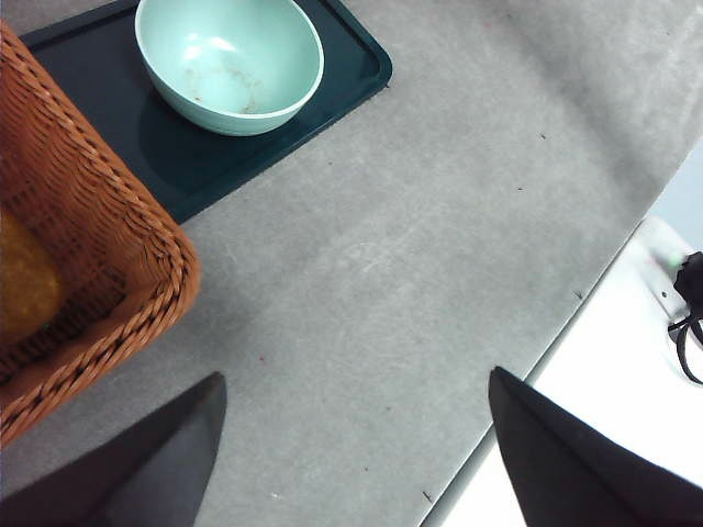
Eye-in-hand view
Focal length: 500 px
The forward distance from the fingertips along the tool axis to the brown wicker basket seen at 127,262 is 164 mm.
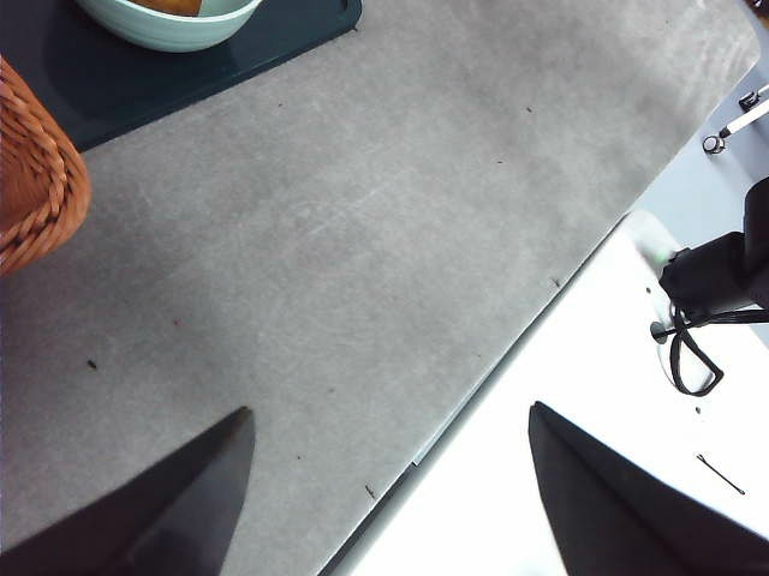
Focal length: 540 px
The forward distance from the fingertips along the tool axis to the bowl seen at 150,29 is 209 mm.
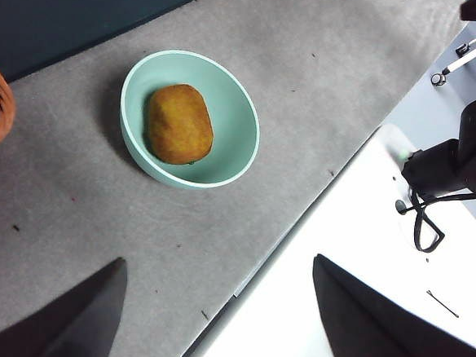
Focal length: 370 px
The forward distance from the fingertips along the tool axis to the brownish-yellow fruit seen at 179,131 is 188 mm.
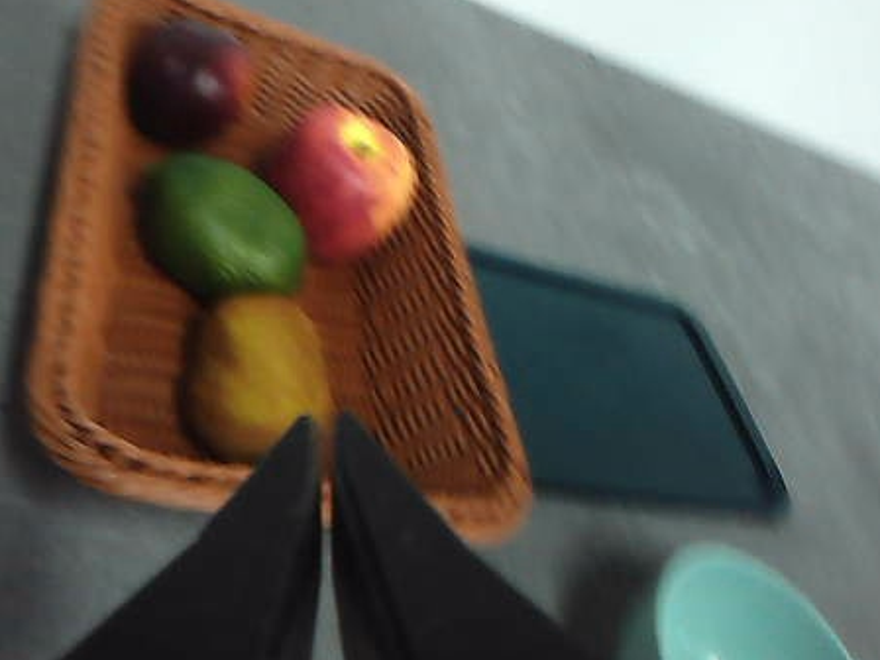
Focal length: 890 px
The forward distance from the fingertips along the tool axis to the red-yellow apple seen at 340,167 is 289 mm.
